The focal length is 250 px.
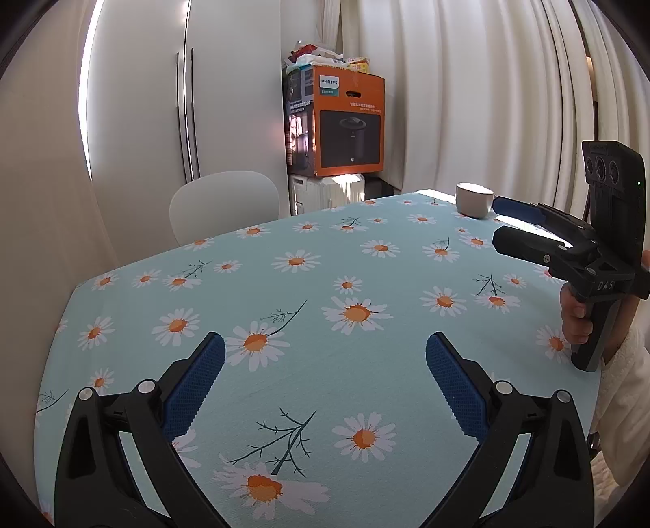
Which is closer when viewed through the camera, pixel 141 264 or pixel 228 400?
pixel 228 400

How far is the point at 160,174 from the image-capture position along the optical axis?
2.957 feet

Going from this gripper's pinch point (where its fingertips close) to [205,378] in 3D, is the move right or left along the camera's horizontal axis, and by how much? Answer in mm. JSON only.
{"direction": "left", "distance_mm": 48}

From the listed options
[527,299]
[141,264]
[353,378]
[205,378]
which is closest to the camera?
[205,378]

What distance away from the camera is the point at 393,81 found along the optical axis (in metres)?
1.044

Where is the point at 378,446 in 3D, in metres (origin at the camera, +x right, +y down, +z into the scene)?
(0.036, 0.122, 0.134)

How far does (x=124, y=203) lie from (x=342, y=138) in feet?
3.480

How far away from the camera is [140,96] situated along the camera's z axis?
67.7cm

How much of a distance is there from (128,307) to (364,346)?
0.307 m

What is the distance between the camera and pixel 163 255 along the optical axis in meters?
0.394

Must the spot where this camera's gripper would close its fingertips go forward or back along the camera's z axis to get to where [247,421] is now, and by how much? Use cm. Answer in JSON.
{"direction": "forward", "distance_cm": 2.1}

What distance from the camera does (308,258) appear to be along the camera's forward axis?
369 mm

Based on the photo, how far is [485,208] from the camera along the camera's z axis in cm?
50.6

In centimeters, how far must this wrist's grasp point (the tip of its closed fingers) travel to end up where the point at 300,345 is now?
10.2

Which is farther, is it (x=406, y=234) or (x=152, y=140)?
(x=152, y=140)

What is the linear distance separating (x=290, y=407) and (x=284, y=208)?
128.2cm

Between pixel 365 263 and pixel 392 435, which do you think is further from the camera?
pixel 365 263

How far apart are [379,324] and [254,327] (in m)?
0.125

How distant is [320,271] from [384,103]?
1247 mm

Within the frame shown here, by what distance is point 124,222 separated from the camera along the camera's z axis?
2.873ft

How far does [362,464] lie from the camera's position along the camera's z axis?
0.402 ft

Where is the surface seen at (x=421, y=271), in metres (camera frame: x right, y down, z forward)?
(0.133, 0.009, 0.326)

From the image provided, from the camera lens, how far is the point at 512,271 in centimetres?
31.3

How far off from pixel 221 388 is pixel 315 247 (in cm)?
26.8

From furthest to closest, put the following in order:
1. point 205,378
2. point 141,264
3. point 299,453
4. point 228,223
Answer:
1. point 228,223
2. point 141,264
3. point 299,453
4. point 205,378

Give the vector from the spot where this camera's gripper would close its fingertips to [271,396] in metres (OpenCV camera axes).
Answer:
(-0.041, 0.067, 0.042)

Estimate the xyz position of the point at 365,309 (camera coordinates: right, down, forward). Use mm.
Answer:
(44, 48, 263)
